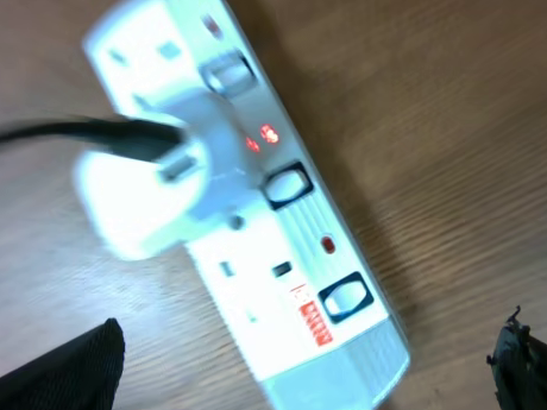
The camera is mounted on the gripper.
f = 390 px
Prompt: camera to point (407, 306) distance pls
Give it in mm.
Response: 177 mm

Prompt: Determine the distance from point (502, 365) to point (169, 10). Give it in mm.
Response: 184 mm

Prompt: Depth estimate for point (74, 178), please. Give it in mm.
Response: 226 mm

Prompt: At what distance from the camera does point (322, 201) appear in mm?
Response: 168 mm

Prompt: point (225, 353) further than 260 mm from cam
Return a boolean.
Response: false

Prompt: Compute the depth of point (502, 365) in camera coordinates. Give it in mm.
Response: 87 mm

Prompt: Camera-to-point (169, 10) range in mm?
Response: 176 mm

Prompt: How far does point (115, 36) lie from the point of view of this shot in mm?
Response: 183 mm

